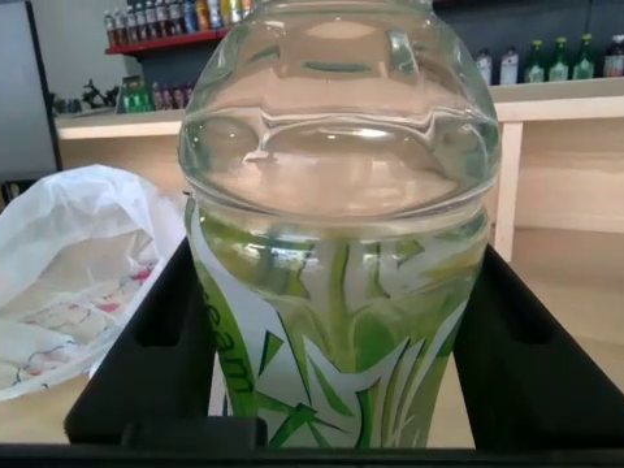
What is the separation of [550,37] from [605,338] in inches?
70.91

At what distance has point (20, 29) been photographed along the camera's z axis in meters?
0.676

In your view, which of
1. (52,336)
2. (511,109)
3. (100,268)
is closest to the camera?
(511,109)

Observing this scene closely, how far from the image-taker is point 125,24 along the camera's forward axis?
2191mm

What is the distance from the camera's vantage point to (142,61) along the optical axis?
239.9 centimetres

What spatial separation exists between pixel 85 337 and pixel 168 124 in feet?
0.938

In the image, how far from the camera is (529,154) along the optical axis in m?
0.480

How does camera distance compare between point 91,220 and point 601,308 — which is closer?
point 601,308

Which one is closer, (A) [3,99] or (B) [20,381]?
(B) [20,381]

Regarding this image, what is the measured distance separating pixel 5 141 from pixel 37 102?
0.311 ft

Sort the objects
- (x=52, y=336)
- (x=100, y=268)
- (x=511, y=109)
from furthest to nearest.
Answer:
(x=100, y=268) > (x=52, y=336) > (x=511, y=109)

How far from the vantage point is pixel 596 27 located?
1681 mm

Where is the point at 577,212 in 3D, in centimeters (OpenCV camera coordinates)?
(30.1, -2.4, 48.7)

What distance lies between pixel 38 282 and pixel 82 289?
0.060 m

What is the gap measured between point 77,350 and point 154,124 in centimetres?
30.4

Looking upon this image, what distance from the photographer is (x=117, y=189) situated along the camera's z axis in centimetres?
50.8

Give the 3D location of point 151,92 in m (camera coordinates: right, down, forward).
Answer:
(-0.906, -0.796, 2.356)

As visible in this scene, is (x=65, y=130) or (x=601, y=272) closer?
(x=601, y=272)

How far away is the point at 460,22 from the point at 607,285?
1.741 metres

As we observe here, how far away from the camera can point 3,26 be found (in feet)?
2.225

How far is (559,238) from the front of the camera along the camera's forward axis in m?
0.529

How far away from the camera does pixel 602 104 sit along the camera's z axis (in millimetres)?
357

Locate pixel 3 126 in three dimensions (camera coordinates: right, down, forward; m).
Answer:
(-0.532, -0.185, 0.708)
